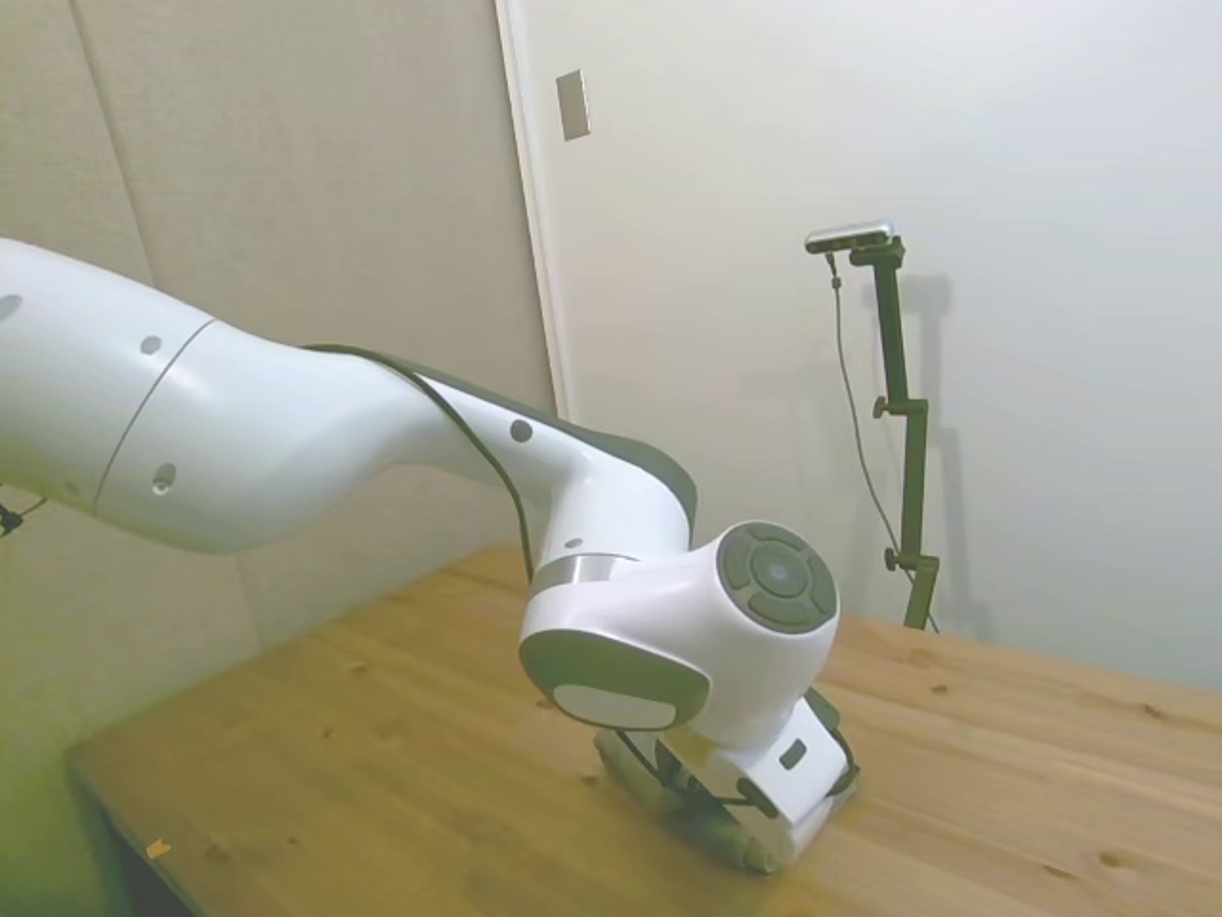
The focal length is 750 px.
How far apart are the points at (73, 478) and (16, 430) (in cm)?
2.8
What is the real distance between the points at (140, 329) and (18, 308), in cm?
4.3
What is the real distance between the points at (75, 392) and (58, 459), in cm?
3.1
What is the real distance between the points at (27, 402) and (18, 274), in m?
0.06
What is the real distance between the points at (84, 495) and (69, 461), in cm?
1.9
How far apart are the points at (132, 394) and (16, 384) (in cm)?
4.1
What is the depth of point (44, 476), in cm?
32.1
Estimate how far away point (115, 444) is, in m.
0.32
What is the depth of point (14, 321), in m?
0.30
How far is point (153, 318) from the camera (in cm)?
33.2
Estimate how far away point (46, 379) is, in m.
0.30
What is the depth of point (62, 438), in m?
0.31
